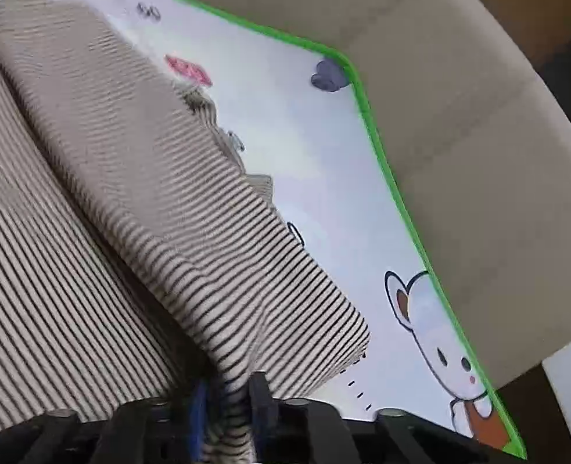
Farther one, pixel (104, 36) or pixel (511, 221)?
pixel (511, 221)
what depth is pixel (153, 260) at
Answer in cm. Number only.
13.2
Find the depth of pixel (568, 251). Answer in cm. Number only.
50.3
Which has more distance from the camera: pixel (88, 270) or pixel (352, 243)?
pixel (352, 243)
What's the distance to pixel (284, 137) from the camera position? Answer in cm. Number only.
45.9
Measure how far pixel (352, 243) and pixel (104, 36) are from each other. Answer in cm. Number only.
30.6
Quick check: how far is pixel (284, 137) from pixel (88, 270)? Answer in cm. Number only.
35.6
